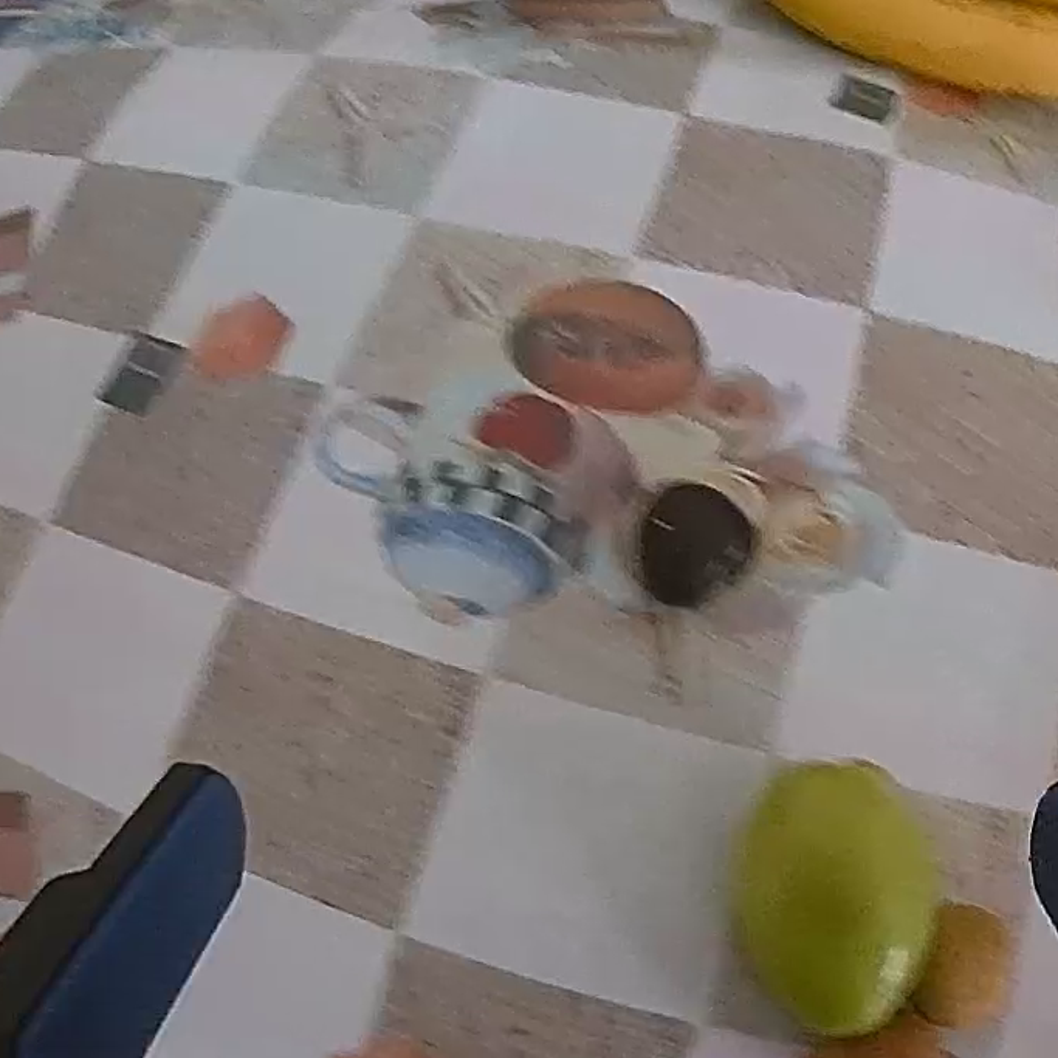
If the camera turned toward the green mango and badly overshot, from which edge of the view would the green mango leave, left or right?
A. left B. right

A

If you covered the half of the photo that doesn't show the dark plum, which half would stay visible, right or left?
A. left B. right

B

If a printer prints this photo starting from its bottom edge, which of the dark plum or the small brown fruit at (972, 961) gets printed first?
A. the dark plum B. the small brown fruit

B

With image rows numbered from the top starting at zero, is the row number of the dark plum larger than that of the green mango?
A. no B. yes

A

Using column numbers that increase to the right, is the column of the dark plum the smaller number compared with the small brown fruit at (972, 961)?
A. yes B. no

A

